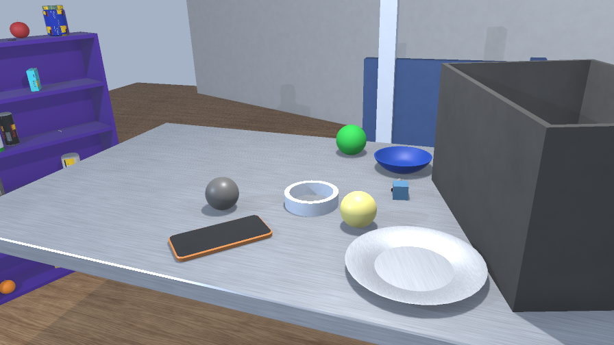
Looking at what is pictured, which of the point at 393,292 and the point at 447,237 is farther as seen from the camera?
the point at 447,237

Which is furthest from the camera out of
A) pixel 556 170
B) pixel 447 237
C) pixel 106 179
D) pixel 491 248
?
pixel 106 179

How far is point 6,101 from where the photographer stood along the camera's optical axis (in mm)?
1778

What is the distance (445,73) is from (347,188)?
0.863 ft

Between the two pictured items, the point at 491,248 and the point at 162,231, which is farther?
the point at 162,231

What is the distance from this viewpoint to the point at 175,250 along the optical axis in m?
0.645

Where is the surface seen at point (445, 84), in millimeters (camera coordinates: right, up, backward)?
(233, 149, -767)

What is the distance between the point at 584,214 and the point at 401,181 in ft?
1.159

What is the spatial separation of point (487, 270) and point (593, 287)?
0.368ft

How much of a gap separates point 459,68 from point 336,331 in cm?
49.8

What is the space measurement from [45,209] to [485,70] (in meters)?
0.802

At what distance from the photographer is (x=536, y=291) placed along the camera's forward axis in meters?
0.508

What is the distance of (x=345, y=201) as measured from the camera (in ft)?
2.258

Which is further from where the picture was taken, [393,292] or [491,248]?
[491,248]

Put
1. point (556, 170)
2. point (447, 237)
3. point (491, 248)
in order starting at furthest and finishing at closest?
1. point (447, 237)
2. point (491, 248)
3. point (556, 170)

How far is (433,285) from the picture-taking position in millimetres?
562

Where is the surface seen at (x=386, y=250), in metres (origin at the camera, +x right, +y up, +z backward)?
(0.112, -0.109, -0.639)

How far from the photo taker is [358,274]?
1.871ft

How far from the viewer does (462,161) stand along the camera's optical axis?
68.3 cm

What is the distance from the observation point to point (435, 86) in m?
2.220

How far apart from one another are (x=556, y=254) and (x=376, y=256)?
221 millimetres

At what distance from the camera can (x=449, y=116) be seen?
74.7cm

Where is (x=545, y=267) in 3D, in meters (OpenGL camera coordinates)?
(0.261, -0.104, -0.496)
